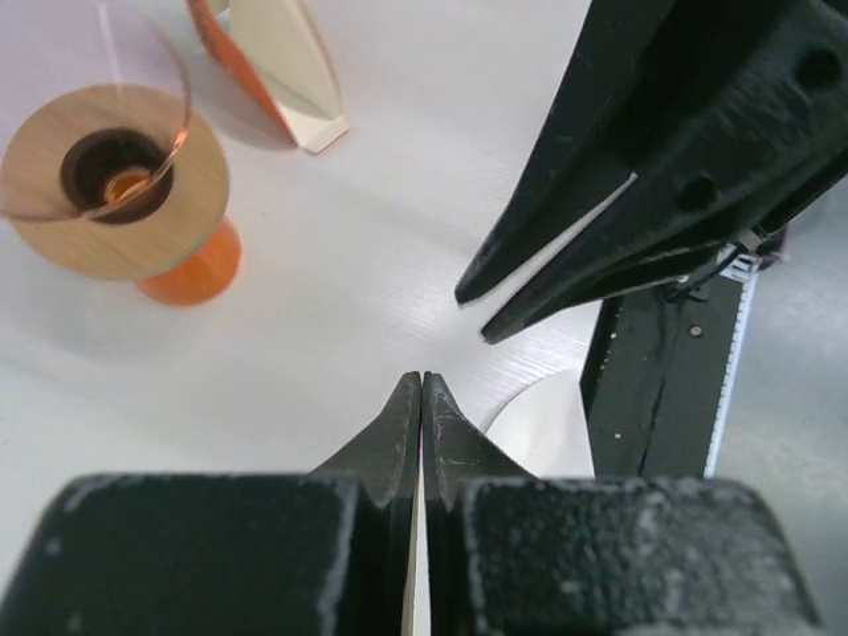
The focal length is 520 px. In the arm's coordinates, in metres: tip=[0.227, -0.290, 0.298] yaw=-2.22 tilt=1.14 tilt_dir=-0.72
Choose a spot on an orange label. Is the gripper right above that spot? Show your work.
Orange label: pixel (219, 43)
Where the gripper would land: (374, 430)
Gap right in the image ~ -0.135 m
Gap up in the image ~ 0.305 m
Image right, in the arm's axes = (cos(yaw), sin(yaw)) = (cos(-2.22), sin(-2.22)) = (-0.605, -0.797)
Image up, in the arm's axes = (-sin(yaw), cos(yaw)) = (0.797, -0.605)
Move = gap right * image right + gap up * image up = -0.135 * (-0.605, -0.797) + 0.305 * (0.797, -0.605) = (0.325, -0.077) m
New position = tip + move = (0.227, -0.290) + (0.325, -0.077) = (0.552, -0.367) m
Distance to move = sqrt(0.325**2 + (-0.077)**2) = 0.334 m
Lined up (within 0.02 m)? 0.334 >= 0.02, so no
